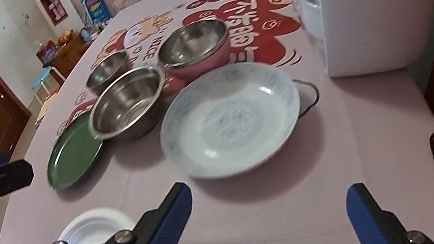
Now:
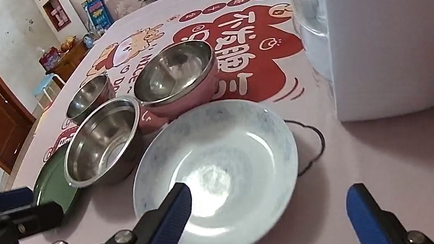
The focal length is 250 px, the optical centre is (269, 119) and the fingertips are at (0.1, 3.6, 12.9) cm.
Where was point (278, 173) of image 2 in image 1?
[282, 114]
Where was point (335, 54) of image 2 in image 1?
[326, 27]
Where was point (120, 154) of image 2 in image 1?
[144, 111]
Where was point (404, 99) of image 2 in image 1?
[380, 59]
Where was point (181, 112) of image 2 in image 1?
[200, 74]
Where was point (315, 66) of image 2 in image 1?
[311, 36]
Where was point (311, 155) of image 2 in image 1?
[309, 102]
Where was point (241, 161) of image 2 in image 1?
[252, 108]
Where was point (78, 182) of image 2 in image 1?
[104, 134]
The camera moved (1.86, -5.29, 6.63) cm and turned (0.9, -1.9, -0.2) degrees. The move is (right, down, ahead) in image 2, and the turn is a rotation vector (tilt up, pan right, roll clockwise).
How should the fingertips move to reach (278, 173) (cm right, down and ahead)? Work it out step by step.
In image 1: (282, 114)
Lens distortion: small
With the camera's turn undone = (282, 114) rotated by (-0.9, 1.9, 0.2) degrees = (290, 118)
Parallax in y = 118 − 173 = -55 px
Pixels from centre = 118 − 119 = -1 px
Depth = (focal length × move down − pixels from centre × move ahead) / parallax = (250 × (-5.29) − (-1) × 6.63) / (-55) = (-1322.5 − (-6.63)) / (-55) = -1315.87 / (-55) = 23.9 cm
Right of the camera = (x − centre x) × depth / focal length = (278 − 269) × 23.9 / 250 = 0.9 cm
Down from the camera = (y − centre y) × depth / focal length = (173 − 119) × 23.9 / 250 = 5.2 cm
From the fingertips = (right, down, depth) − fingertips = (0.9, 5.2, 23.9) − (0.1, 3.6, 12.9) = (0.8, 1.6, 11.0) cm
Between the fingers? no
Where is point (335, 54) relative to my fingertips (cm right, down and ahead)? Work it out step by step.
In image 1: (326, 27)
Lens distortion: too large to triangulate
Depth ≈ 17.9 cm
Right of the camera ≈ 5.0 cm
Down from the camera ≈ -4.9 cm
From the fingertips = (right, down, depth) − fingertips = (5.0, -4.9, 17.9) − (0.1, 3.6, 12.9) = (4.9, -8.5, 5.0) cm
Between the fingers? no
